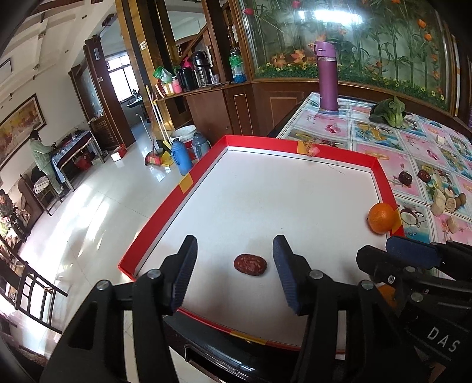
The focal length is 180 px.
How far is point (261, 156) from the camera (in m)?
0.29
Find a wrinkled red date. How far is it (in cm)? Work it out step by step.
Location: (250, 265)
Opposite edges: (234, 259), (266, 269)
Apparent size = √((266 − 234)² + (269 − 259)²) = 34 px
Actual size ≈ 2.8 cm
Distance = focal length × actual size / apparent size = 180 × 2.8 / 34 = 14.8 cm
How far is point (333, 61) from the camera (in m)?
0.36
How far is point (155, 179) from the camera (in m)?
1.84
